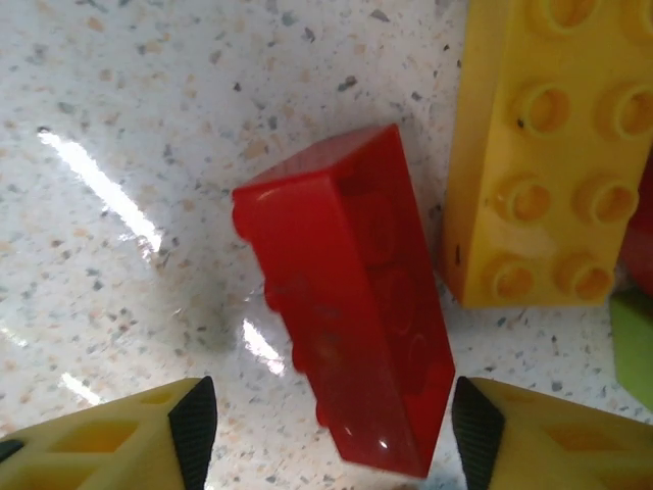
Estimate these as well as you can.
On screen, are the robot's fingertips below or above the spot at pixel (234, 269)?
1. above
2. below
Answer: 2
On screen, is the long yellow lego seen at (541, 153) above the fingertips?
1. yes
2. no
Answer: 1
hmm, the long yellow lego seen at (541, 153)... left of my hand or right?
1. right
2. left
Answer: 1
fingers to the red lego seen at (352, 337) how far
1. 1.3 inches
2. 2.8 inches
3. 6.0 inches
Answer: 1
